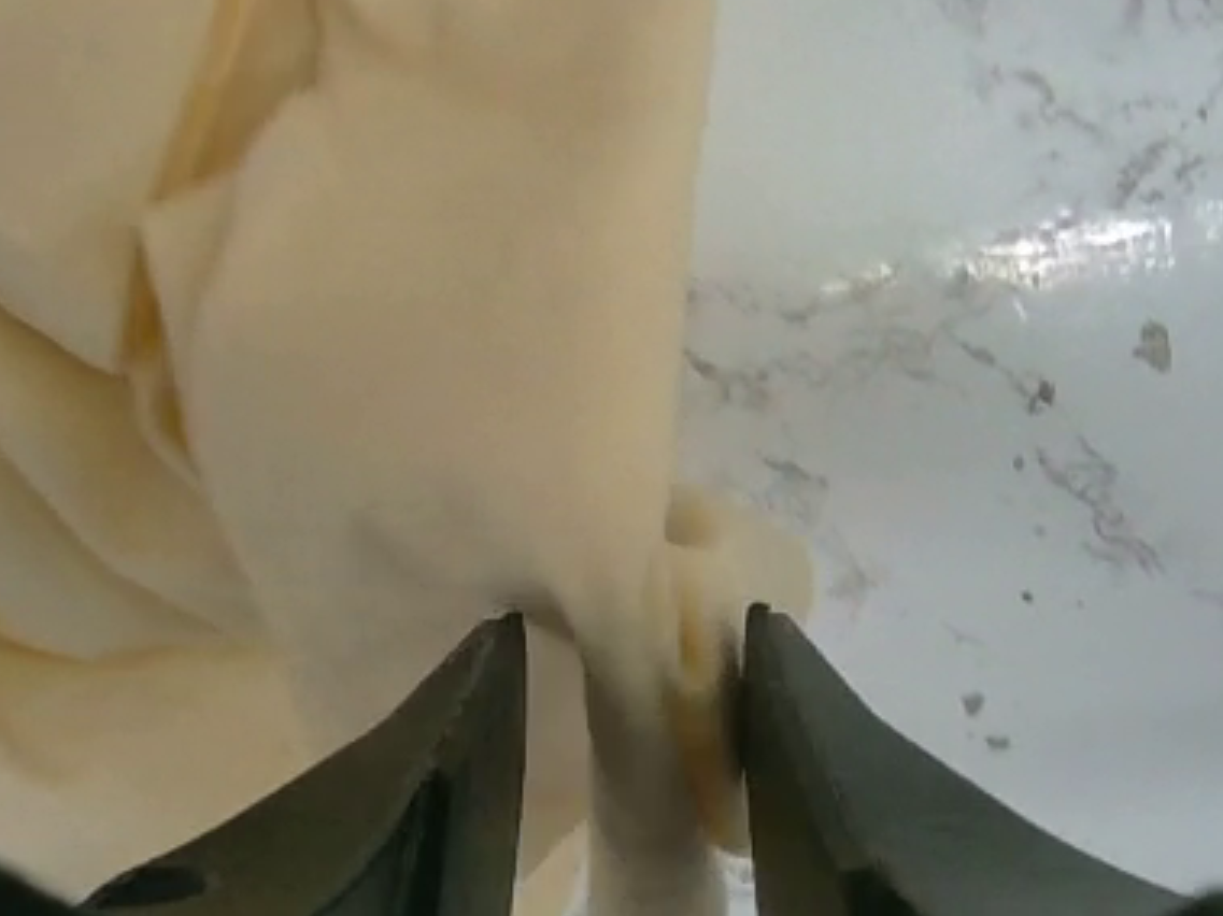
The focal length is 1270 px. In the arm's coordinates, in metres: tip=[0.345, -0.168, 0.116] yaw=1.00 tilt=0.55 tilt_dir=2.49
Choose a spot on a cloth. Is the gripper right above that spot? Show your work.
Cloth: pixel (150, 127)
Spot straight below the gripper: (630, 646)
Offset right in the picture ≈ -0.069 m
Offset up in the picture ≈ 0.056 m
Picture right, in the arm's axes = (cos(yaw), sin(yaw)) = (cos(1.00), sin(1.00)) = (0.540, 0.841)
Picture up, in the arm's axes = (-sin(yaw), cos(yaw)) = (-0.841, 0.540)
Move = offset right × picture right + offset up × picture up = -0.069 × (0.540, 0.841) + 0.056 × (-0.841, 0.540) = (-0.084, -0.028) m
New position = tip + move = (0.345, -0.168) + (-0.084, -0.028) = (0.261, -0.196) m
Distance to move = √((-0.084)² + (-0.028)²) = 0.089 m
Lined up (within 0.02 m)? 0.089 ≥ 0.02, so no
